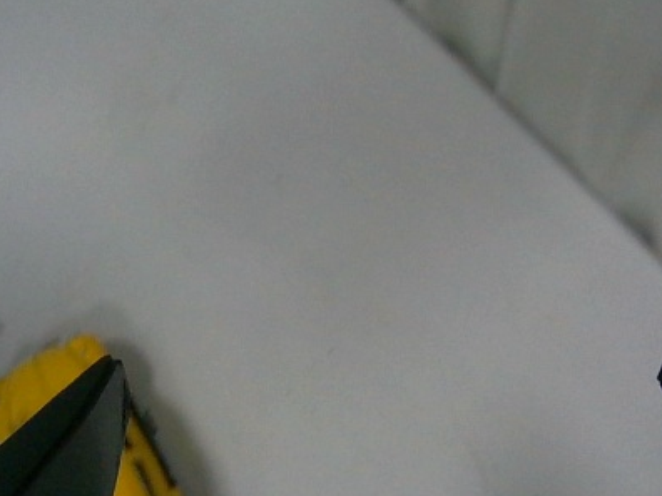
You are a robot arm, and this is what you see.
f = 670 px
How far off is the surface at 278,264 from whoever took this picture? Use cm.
The surface at 278,264 sits about 32.4 centimetres away.
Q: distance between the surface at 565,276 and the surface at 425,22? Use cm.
~15.2 centimetres
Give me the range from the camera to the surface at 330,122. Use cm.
That's 37.2 centimetres.
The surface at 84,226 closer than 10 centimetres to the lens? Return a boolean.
false
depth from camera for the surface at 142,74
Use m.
Its depth is about 0.389 metres.
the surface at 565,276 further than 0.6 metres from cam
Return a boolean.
false
